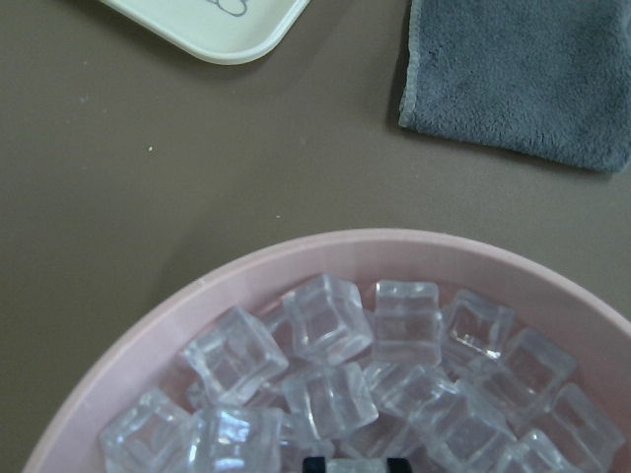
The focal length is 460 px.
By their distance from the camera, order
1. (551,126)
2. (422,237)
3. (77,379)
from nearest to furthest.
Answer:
(422,237) → (77,379) → (551,126)

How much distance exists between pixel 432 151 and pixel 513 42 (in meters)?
0.08

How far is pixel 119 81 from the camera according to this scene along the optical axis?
9.63 inches

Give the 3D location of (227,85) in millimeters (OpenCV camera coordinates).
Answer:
(-48, -81, 247)

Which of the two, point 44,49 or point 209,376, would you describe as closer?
point 209,376

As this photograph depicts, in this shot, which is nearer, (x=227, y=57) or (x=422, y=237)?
(x=422, y=237)

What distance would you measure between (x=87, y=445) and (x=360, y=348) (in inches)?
3.52

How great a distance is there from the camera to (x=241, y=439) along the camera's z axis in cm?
15.1

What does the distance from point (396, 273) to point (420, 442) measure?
0.192 ft

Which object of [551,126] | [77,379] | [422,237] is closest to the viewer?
[422,237]

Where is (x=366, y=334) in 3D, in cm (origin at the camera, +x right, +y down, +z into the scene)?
(1.7, 3.4, 15.7)

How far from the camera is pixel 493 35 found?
0.25 m

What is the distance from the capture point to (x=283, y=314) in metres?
0.16

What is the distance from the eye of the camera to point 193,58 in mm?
249

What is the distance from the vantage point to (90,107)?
240mm

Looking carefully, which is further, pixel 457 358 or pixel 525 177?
pixel 525 177

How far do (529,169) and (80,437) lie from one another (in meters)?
0.23

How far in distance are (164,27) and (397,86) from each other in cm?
12.9

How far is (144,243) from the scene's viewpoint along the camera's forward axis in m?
0.23

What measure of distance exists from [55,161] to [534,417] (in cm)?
24.3

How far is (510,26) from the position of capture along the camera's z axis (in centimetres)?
25.3

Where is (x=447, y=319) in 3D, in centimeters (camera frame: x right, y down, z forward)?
(4.5, 2.9, 15.7)

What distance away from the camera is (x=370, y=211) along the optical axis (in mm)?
235
